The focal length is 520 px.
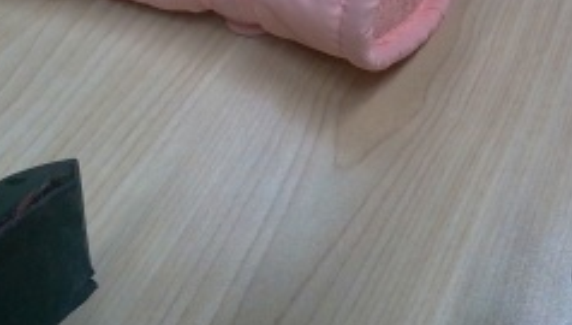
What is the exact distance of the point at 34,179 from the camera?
7.9 cm

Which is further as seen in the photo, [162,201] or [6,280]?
[162,201]

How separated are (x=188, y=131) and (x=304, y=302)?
0.209 ft

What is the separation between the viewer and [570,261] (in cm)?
12.2

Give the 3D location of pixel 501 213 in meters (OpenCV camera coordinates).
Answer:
(0.054, 0.013, 0.131)

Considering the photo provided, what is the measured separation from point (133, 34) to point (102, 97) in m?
0.030

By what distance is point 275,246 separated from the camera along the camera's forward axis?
132 mm

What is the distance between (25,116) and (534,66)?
0.161m

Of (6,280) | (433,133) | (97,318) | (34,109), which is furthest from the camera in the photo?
(34,109)

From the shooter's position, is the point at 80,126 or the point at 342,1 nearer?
the point at 342,1

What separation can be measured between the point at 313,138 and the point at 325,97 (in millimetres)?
16

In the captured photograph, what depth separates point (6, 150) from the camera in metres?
0.159

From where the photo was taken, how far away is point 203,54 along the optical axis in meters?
0.176

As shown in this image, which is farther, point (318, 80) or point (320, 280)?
point (318, 80)

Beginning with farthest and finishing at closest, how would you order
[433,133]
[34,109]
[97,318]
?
[34,109] > [433,133] > [97,318]

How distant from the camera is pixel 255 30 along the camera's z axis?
0.177 meters

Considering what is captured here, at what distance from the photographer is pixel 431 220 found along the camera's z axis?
0.132 metres

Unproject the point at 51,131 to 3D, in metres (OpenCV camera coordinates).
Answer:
(-0.073, -0.010, 0.162)

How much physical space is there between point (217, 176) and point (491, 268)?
0.245 ft

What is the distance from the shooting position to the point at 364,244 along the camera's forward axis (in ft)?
0.426

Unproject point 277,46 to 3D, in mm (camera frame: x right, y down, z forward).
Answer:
(-3, -39, 175)

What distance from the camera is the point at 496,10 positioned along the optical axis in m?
0.175

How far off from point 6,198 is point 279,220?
7.4 cm
